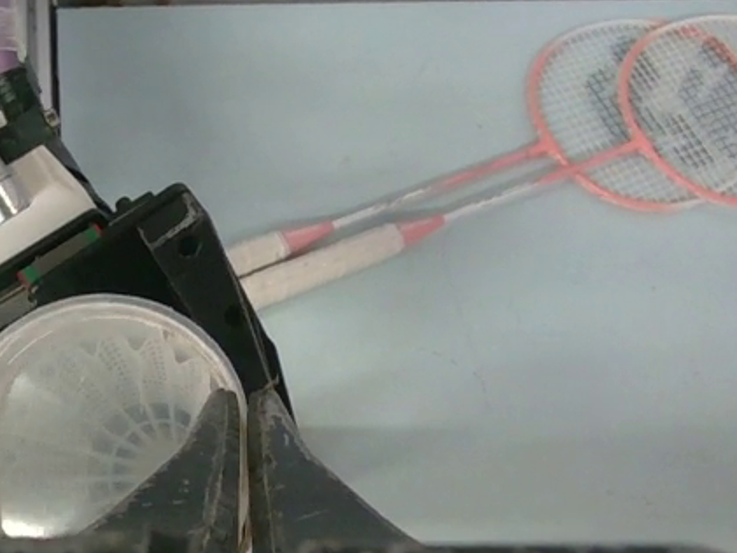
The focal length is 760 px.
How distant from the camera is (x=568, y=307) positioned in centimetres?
65.0

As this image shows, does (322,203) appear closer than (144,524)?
No

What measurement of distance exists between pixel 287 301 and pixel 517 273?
195mm

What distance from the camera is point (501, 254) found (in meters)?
0.653

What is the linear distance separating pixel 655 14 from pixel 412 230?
0.378m

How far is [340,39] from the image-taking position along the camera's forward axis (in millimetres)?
705

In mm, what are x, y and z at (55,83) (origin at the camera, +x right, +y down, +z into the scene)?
(-267, -166, 617)

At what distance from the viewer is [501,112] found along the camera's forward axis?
28.10 inches

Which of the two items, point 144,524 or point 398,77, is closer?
point 144,524

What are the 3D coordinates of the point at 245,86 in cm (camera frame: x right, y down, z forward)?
(-10.9, -16.6, 66.0)

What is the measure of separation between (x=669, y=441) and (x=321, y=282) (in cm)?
29.8

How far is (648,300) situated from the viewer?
0.671 metres

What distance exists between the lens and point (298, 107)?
26.16 inches

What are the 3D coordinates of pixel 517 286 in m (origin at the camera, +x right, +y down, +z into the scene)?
(0.118, 0.009, 0.645)

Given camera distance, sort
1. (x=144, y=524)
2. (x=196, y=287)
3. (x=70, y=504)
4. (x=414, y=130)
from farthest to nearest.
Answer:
1. (x=414, y=130)
2. (x=196, y=287)
3. (x=70, y=504)
4. (x=144, y=524)

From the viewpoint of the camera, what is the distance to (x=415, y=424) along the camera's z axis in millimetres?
575

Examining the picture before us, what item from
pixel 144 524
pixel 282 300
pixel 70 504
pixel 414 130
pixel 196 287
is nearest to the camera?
pixel 144 524

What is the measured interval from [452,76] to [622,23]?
19.2 centimetres

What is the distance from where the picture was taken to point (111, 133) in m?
0.608

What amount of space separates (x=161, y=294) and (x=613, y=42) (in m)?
0.652

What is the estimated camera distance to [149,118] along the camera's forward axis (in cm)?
62.4

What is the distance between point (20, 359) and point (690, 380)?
60.7 cm

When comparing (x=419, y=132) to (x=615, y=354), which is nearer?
(x=615, y=354)
